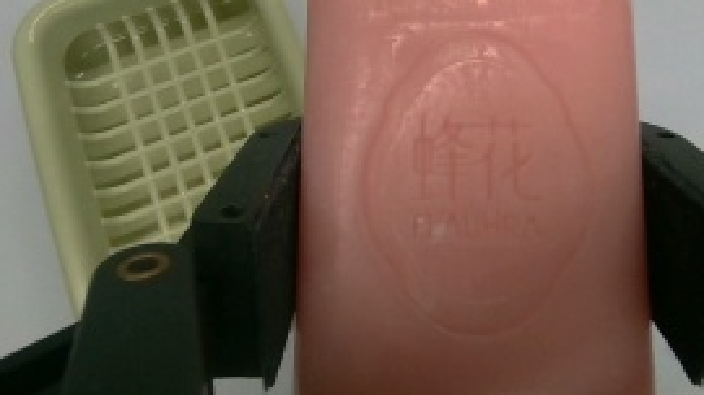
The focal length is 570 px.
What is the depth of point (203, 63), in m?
0.192
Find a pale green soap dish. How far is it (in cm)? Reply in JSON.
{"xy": [159, 53], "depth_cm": 19.3}
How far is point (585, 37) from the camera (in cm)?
8.2
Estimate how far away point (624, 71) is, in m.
0.084
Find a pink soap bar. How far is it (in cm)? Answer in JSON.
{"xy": [474, 289], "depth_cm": 7.8}
